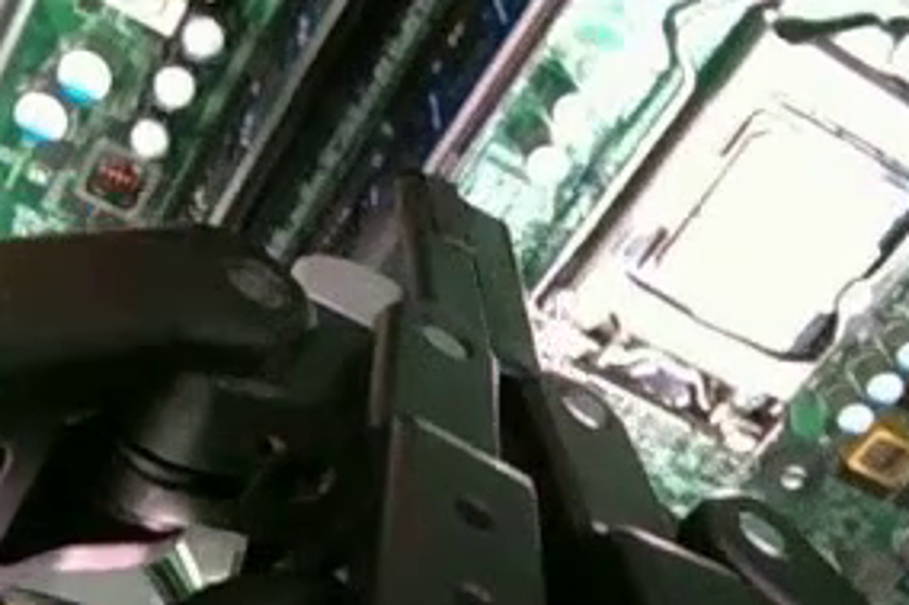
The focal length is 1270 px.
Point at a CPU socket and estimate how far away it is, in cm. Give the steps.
Position in the image: (801, 177)
Edge pixels: (667, 357), (883, 75)
Apparent size = √((883 − 667)² + (357 − 75)²) = 355 px
Physical size ≈ 5.5 cm
Depth = focal length × physical size / apparent size = 1270 × 5.5 / 355 = 19.7 cm
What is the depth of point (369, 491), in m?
0.095
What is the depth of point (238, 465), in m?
0.113
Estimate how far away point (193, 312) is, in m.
0.110
